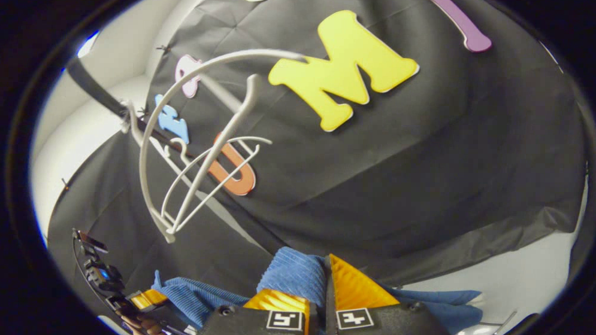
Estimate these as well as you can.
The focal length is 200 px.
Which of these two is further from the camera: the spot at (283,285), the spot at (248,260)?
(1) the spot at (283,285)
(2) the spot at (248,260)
(2) the spot at (248,260)

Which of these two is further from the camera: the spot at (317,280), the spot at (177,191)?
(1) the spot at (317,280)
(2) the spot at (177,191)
(2) the spot at (177,191)

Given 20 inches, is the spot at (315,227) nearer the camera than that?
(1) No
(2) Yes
(1) No

